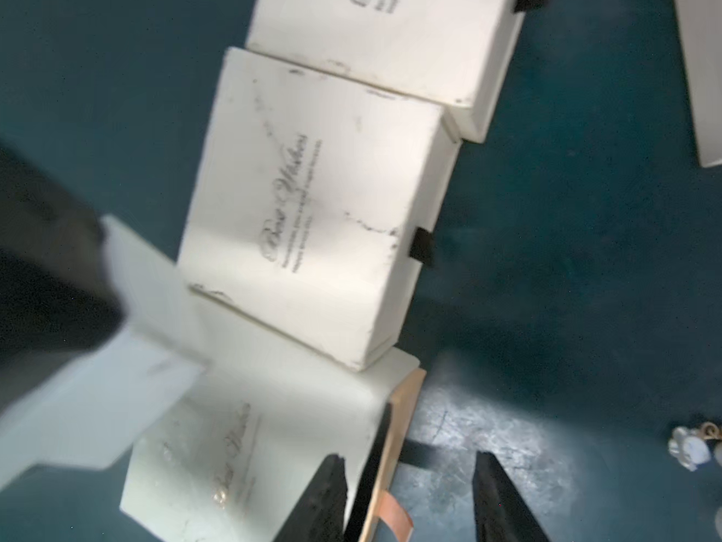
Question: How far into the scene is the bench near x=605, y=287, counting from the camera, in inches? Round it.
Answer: 5

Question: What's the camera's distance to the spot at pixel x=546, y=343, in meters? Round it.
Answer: 0.13

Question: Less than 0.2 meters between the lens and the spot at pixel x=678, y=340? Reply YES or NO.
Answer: YES

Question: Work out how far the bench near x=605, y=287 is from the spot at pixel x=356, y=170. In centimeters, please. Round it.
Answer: 9

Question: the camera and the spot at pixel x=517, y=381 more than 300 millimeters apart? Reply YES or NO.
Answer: NO

